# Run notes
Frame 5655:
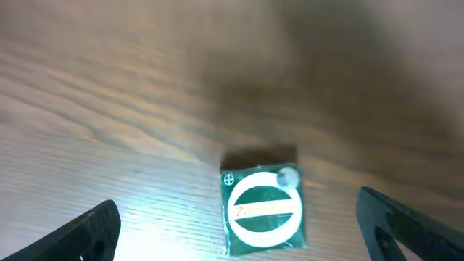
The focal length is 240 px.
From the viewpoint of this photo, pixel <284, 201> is 17.7 cm away.
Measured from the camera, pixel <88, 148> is 19.7 cm away.
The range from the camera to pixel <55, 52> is 20.1 cm.
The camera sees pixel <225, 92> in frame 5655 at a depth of 20.5 cm.
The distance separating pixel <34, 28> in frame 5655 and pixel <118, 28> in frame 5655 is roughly 7.2 cm.
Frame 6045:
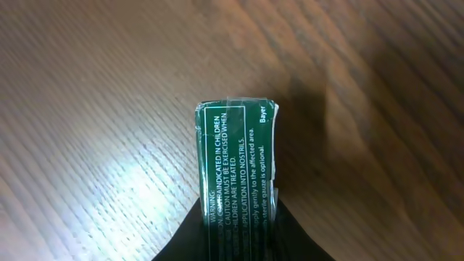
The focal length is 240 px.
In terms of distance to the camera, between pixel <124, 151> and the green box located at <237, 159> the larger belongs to pixel <124, 151>.
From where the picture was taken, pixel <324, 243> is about 13.2 cm away.
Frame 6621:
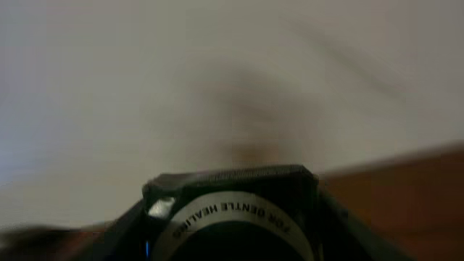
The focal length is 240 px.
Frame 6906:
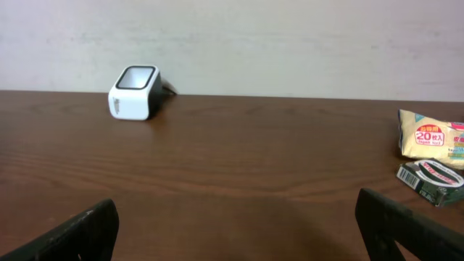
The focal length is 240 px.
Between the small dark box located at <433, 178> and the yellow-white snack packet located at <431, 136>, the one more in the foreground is the small dark box.
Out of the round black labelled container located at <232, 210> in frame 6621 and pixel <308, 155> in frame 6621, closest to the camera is the round black labelled container located at <232, 210> in frame 6621.
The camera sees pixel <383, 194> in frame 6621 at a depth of 31.4 cm.
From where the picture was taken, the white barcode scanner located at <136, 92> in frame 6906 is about 48.4 cm away.
